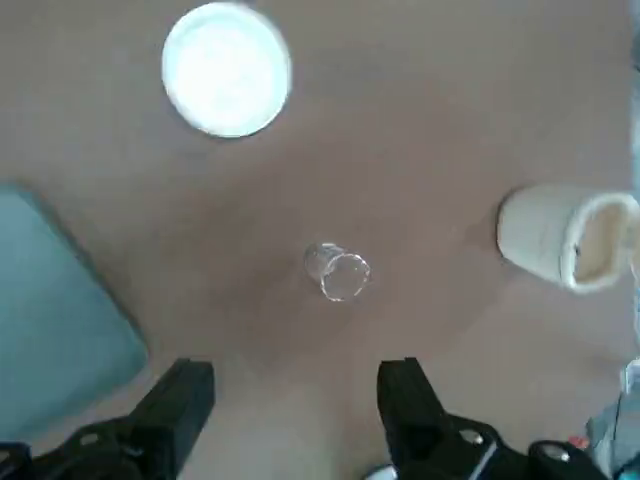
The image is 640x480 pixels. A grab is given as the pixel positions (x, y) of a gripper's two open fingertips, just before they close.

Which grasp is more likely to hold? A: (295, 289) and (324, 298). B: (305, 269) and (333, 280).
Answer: B

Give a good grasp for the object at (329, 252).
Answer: [[309, 294], [347, 238]]

